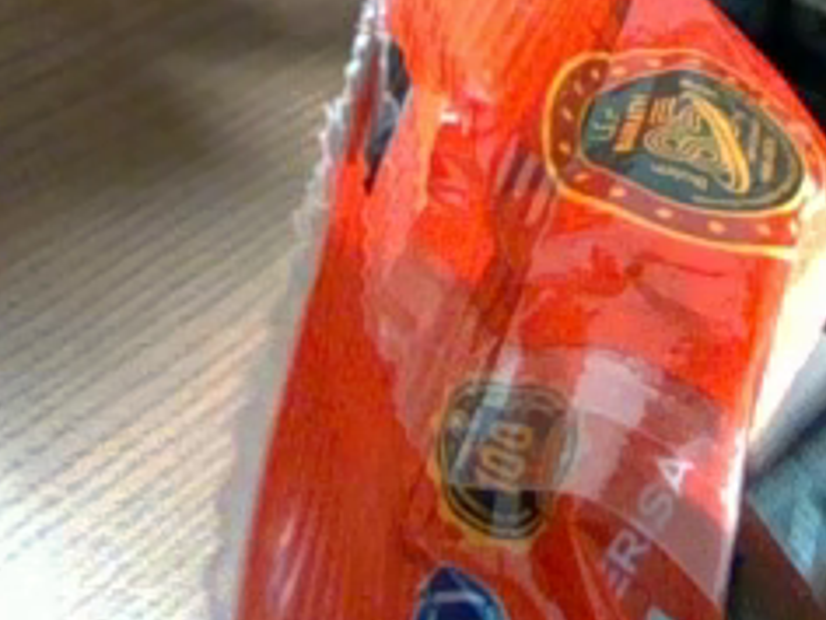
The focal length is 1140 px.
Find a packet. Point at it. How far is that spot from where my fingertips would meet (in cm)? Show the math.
Where the fingertips would meet: at (508, 564), depth ≈ 9.5 cm
Packet: at (593, 229), depth ≈ 8.6 cm
Forward = object depth − fingertip depth = 8.6 − 9.5 = -0.9 cm
Right of the fingertips ≈ 0.6 cm
Down from the fingertips ≈ -2.9 cm
Distance = √(forward² + right² + down²) = √((-0.9)² + 0.6² + (-2.9)²) = 3.1 cm
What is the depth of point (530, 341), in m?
0.08
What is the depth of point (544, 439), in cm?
7.6
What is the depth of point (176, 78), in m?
0.23
